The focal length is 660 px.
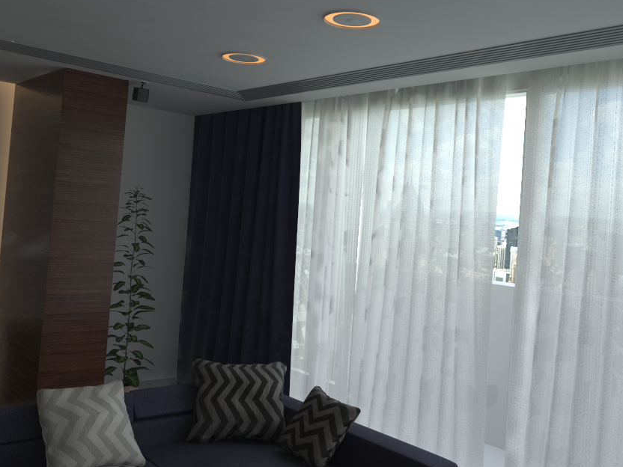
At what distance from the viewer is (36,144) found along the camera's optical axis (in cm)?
471

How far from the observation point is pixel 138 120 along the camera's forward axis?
585cm

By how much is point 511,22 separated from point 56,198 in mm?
3105

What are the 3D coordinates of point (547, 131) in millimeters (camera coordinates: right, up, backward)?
(1274, 551, -3519)

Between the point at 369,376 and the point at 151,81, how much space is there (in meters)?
2.53

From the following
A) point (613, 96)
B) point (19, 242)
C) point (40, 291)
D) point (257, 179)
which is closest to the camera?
point (613, 96)

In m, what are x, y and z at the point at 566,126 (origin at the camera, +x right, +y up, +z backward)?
(1.33, 0.56, -3.41)

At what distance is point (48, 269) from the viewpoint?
4.41 metres

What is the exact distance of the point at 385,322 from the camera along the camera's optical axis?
443cm

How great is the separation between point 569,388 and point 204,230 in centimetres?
360

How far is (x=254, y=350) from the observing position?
5.42 metres

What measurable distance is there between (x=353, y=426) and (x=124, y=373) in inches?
92.3

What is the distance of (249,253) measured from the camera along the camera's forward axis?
5.50m

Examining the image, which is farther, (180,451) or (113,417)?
(180,451)

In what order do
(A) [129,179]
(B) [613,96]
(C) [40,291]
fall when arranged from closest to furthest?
1. (B) [613,96]
2. (C) [40,291]
3. (A) [129,179]

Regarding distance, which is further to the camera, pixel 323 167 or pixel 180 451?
pixel 323 167

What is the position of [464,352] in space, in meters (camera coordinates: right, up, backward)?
(0.90, -0.70, -3.93)

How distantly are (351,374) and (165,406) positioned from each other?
1.32 m

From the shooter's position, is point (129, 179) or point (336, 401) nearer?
point (336, 401)

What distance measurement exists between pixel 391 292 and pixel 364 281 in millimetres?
250

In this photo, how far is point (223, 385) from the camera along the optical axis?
4038mm

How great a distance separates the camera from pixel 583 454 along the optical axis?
3.33 m

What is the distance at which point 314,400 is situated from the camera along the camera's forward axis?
3.88 metres
